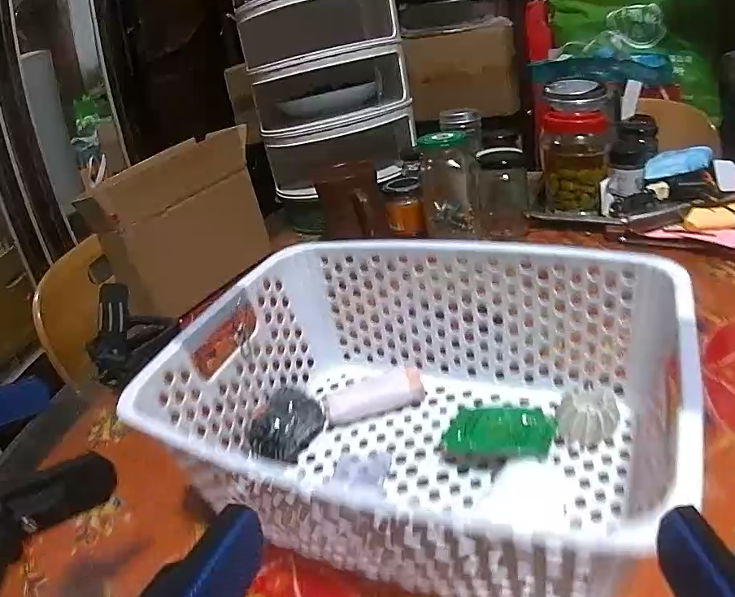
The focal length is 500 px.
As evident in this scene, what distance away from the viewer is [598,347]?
318mm

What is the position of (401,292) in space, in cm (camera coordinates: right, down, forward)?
(2.6, -0.5, 38.5)

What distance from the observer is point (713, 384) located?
0.33 meters

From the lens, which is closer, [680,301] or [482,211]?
[680,301]

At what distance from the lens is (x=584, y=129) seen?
567 millimetres

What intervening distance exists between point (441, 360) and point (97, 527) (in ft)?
1.08

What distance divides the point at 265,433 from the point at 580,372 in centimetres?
23.2

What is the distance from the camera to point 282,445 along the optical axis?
0.34 metres

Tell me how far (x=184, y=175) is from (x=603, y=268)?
515 mm

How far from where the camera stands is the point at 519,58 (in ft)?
3.20

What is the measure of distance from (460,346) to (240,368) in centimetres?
16.9

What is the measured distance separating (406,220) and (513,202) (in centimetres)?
14.3

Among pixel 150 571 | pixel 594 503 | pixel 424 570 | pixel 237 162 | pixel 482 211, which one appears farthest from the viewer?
pixel 237 162

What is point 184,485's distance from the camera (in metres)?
0.38

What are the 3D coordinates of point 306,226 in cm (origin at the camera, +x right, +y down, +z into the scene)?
(-9.8, -11.4, 78.1)

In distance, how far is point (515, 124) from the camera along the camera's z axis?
41.04 inches

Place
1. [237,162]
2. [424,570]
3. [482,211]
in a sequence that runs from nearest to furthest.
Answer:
[424,570]
[482,211]
[237,162]

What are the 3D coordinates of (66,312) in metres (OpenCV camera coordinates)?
(-0.478, 0.005, 0.687)

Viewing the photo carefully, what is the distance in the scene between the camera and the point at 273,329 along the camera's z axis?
39.6 centimetres

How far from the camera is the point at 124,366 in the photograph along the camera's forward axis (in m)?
0.50

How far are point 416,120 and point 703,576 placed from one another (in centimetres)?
111.1

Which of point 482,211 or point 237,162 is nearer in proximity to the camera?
point 482,211

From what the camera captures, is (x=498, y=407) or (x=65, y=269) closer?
(x=498, y=407)
